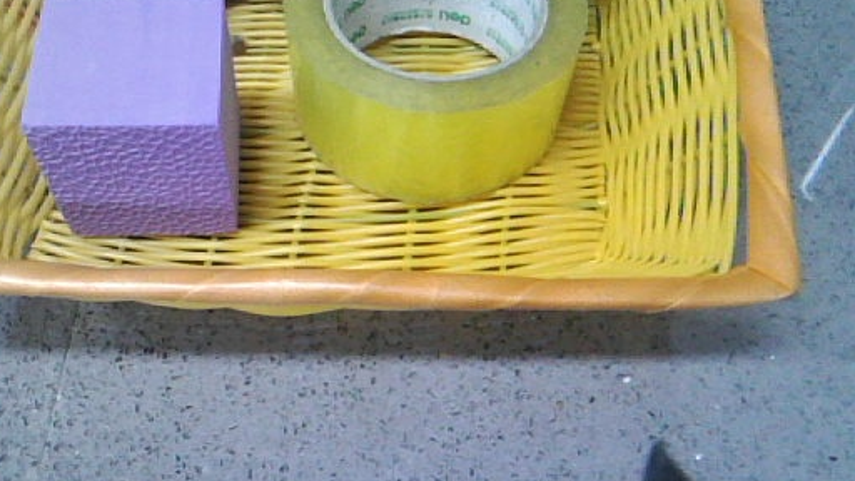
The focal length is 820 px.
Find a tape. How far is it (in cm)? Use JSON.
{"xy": [408, 136], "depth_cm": 28.5}
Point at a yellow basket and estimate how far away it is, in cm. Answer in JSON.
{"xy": [623, 219], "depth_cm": 30.4}
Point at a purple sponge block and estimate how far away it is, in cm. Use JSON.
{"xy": [132, 106], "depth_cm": 25.6}
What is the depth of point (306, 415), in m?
0.28
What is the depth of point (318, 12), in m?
0.30
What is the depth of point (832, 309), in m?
0.31
